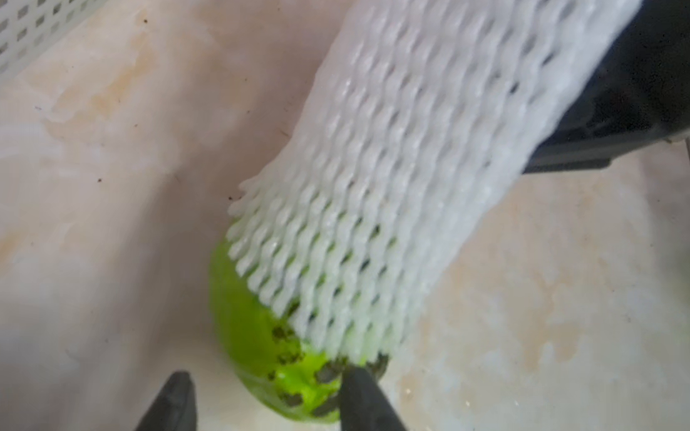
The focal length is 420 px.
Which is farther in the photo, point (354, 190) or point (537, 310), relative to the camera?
point (537, 310)

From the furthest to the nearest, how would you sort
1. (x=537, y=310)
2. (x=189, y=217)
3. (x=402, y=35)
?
(x=537, y=310) → (x=189, y=217) → (x=402, y=35)

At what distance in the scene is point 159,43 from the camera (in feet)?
0.719

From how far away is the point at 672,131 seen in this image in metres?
0.135

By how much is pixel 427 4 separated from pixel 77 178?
6.25 inches

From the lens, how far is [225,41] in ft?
0.790

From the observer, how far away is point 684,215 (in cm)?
35.3

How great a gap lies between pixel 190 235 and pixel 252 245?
0.078 meters

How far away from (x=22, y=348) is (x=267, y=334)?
0.098 metres

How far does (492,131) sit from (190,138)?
152mm

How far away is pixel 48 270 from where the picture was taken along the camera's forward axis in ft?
0.501

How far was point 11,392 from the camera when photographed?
0.135 metres

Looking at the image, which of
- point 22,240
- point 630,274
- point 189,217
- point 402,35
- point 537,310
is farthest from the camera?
point 630,274

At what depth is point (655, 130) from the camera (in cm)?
13.6

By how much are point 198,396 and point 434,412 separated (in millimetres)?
101

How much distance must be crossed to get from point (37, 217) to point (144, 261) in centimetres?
4.8

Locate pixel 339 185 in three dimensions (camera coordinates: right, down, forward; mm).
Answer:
(-2, -8, 111)

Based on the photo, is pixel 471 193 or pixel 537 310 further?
pixel 537 310

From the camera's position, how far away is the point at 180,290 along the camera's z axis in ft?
0.569

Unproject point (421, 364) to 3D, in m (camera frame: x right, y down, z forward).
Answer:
(0.031, 0.061, 0.210)

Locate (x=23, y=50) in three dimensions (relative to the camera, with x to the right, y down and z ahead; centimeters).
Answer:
(-14.2, -6.8, 15.8)

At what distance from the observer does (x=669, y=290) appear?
307 mm

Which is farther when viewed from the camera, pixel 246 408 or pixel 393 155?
pixel 246 408
